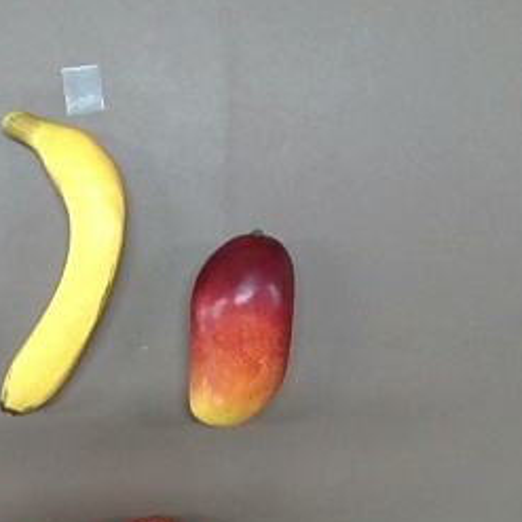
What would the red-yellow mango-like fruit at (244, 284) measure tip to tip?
0.115 m
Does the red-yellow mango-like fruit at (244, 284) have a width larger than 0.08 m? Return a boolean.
false
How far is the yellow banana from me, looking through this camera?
0.502 m
